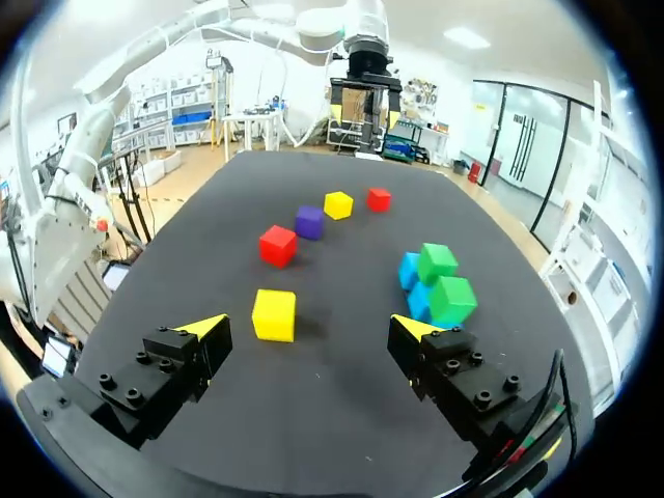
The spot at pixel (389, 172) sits 0.552 m from the camera.
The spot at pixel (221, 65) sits 2.660 m from the camera.
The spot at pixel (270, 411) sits 0.119 m from the camera.
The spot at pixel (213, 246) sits 0.256 m from the camera.
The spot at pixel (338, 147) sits 3.503 m from the camera.
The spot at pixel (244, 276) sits 0.223 m from the camera.
